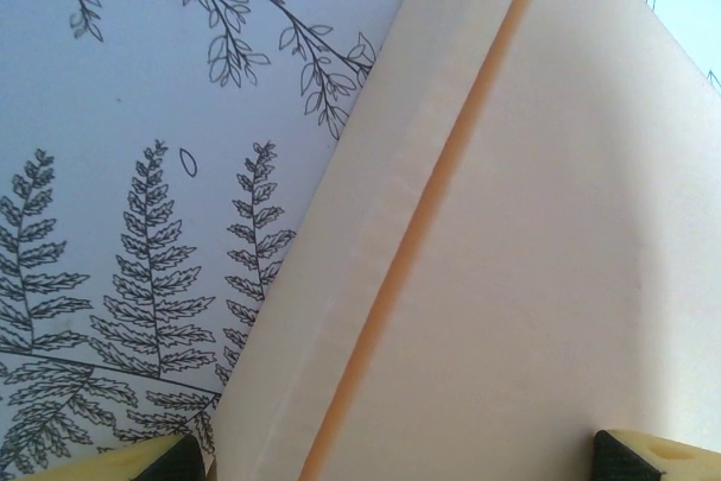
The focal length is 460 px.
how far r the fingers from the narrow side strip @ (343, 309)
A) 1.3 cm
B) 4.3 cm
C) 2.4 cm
B
